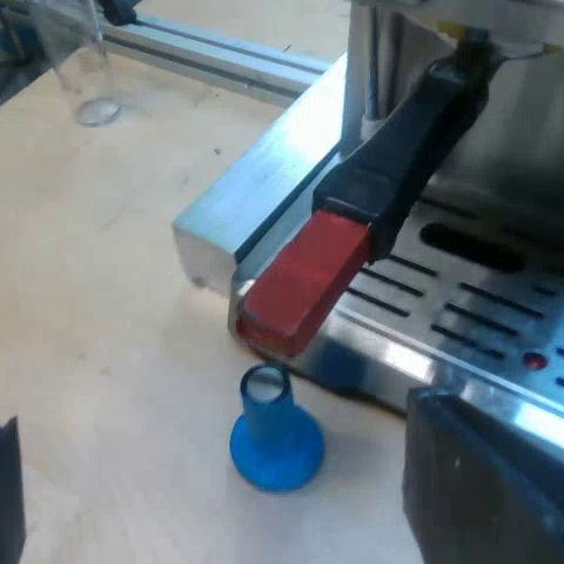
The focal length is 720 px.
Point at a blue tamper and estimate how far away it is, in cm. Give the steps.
Location: (276, 441)
Edges: (235, 422), (323, 437)
Size in the image = √((323 − 235)² + (437 − 422)²) = 89 px
Actual size ≈ 4.7 cm
Depth = focal length × actual size / size in the image = 720 × 4.7 / 89 = 38.0 cm
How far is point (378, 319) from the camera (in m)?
0.366
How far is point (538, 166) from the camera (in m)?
0.381
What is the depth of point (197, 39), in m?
0.617
